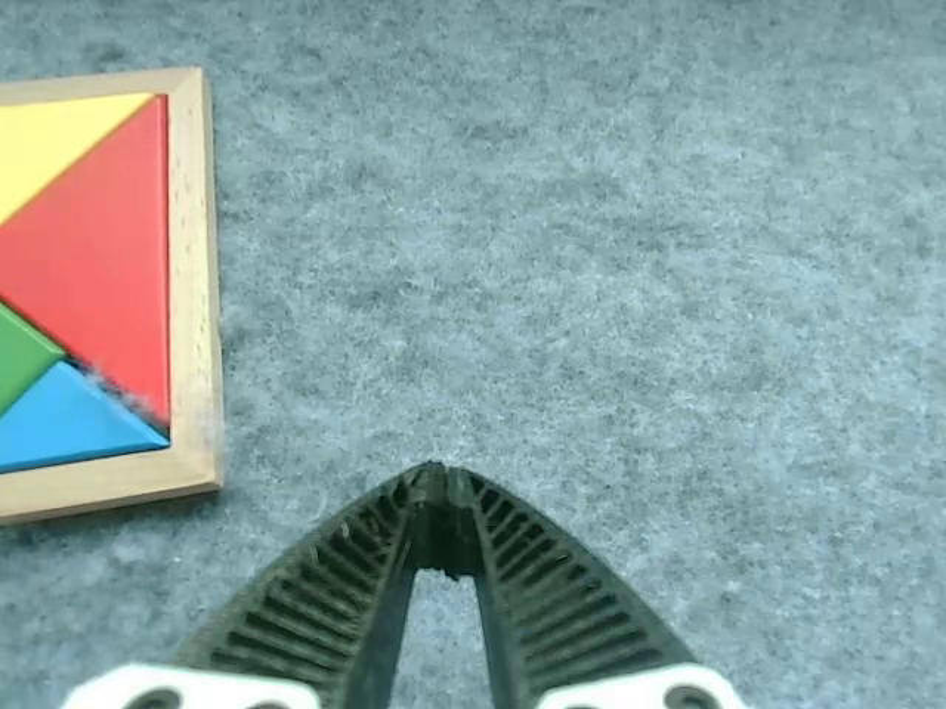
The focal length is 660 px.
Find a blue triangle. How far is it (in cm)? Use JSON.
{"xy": [64, 421], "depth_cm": 14.9}
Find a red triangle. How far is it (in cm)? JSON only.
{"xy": [83, 251], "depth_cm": 16.5}
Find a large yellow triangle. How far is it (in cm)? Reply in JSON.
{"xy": [45, 136], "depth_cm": 17.6}
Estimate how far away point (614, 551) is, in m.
0.155
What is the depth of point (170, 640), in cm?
14.2
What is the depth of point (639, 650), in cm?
8.3
